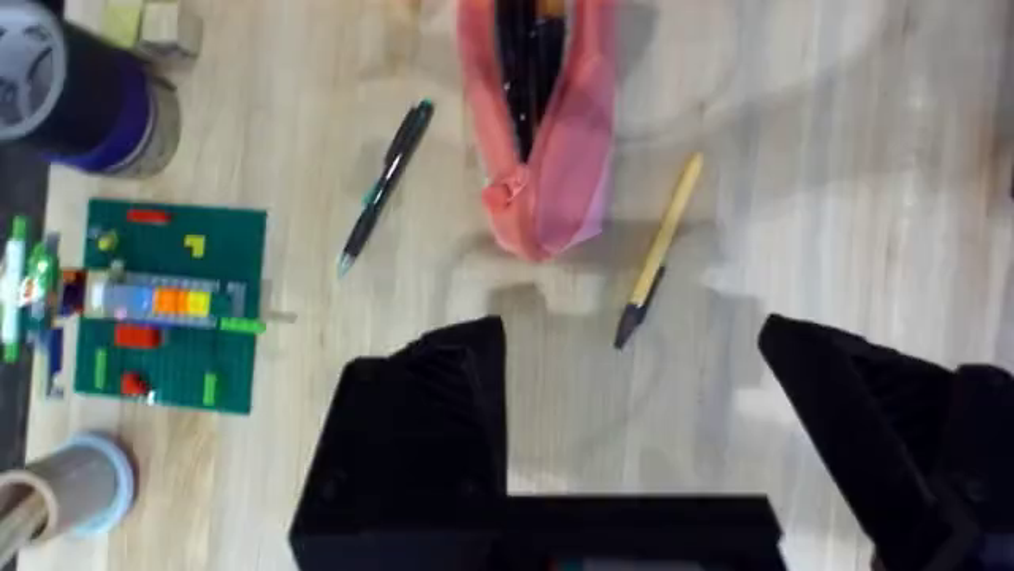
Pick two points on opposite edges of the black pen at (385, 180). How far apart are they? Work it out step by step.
Real size ~ 14.7 cm
Opposite edges: (339, 274), (426, 100)
Size in pixels = sqrt((426 - 339)**2 + (274 - 100)**2) = 195 px
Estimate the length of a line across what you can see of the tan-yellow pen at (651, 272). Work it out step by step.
Real size ~ 14.5 cm
Opposite edges: (620, 347), (701, 154)
Size in pixels = sqrt((701 - 620)**2 + (347 - 154)**2) = 209 px
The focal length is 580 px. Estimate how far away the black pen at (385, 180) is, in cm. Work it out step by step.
Depth = focal length * real size / size in pixels = 580 * 14.7 / 195 = 43.7 cm
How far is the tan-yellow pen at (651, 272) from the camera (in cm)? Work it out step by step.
Depth = focal length * real size / size in pixels = 580 * 14.5 / 209 = 40.2 cm
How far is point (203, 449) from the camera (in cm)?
46.6
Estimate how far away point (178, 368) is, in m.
0.464
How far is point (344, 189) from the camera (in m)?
0.447
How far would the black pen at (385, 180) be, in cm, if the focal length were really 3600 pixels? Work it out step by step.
Depth = focal length * real size / size in pixels = 3600 * 14.7 / 195 = 271.4 cm
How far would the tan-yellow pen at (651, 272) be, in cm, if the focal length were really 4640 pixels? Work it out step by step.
Depth = focal length * real size / size in pixels = 4640 * 14.5 / 209 = 321.9 cm
